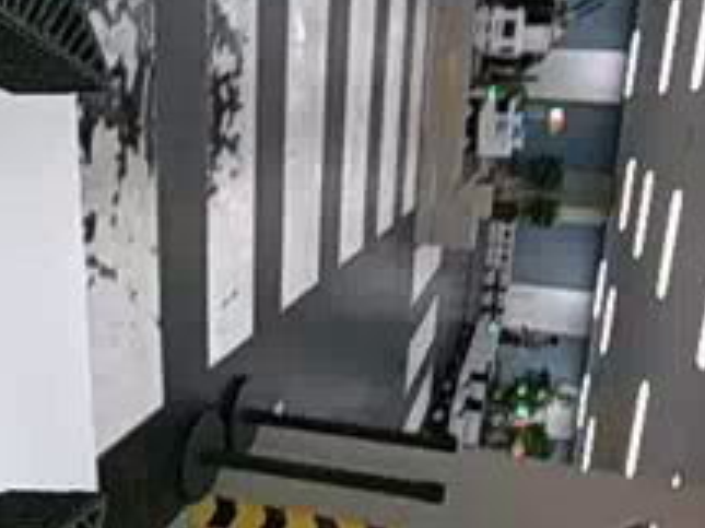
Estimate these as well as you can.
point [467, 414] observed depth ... 31.9 feet
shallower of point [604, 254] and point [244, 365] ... point [244, 365]
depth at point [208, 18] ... 7.5 feet
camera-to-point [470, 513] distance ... 8.5 feet
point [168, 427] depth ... 7.6 feet
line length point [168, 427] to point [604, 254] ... 38.2 feet
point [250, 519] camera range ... 8.2 feet
